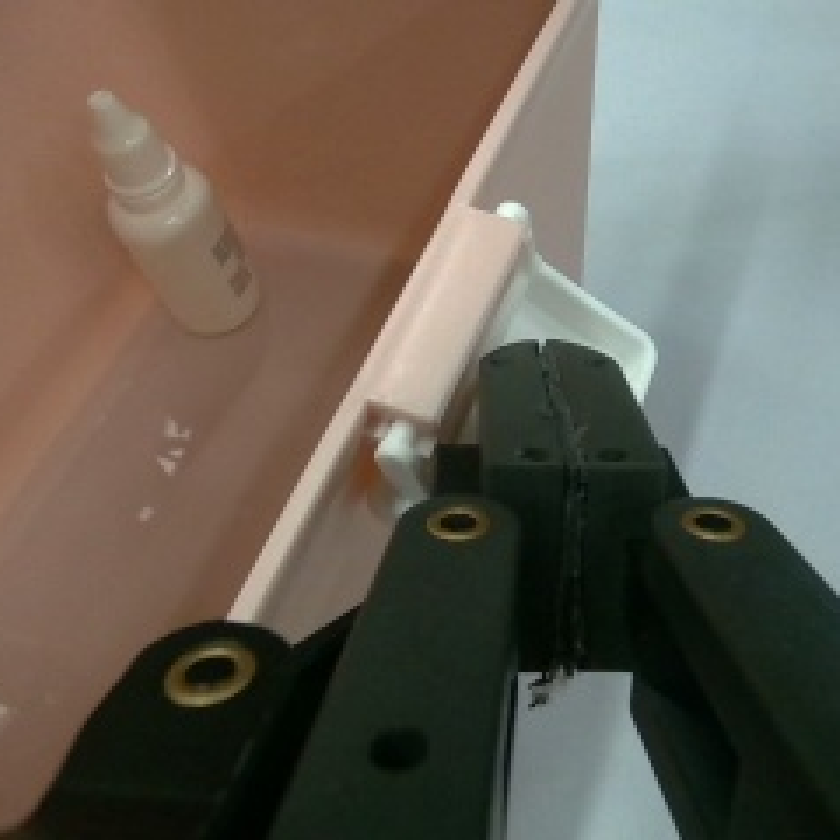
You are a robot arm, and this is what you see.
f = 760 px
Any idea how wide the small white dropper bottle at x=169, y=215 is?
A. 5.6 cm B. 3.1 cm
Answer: B
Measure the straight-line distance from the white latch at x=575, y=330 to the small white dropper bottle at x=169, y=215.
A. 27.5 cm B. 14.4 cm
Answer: B
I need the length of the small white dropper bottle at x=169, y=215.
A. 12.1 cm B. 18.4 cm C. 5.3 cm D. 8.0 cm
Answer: D
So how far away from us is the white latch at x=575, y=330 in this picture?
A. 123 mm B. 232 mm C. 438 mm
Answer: A
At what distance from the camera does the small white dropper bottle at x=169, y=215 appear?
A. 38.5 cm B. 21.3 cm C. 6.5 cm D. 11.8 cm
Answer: B
